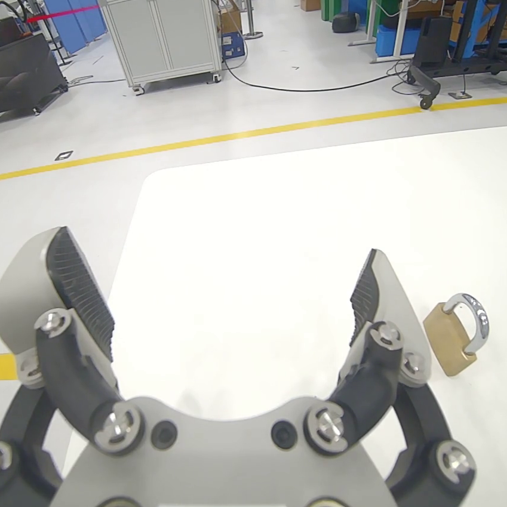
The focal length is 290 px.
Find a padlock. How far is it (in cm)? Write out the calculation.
Location: (451, 340)
Endpoints: (443, 302), (474, 360)
Span in the image = sqrt((474 - 443)**2 + (360 - 302)**2) = 66 px
Actual span ~ 4.3 cm
Distance from the camera = focal length * actual span / span in the image = 290 * 4.3 / 66 = 18.9 cm
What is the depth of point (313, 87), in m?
2.447
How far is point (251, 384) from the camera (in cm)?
22.5
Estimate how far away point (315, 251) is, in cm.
30.6
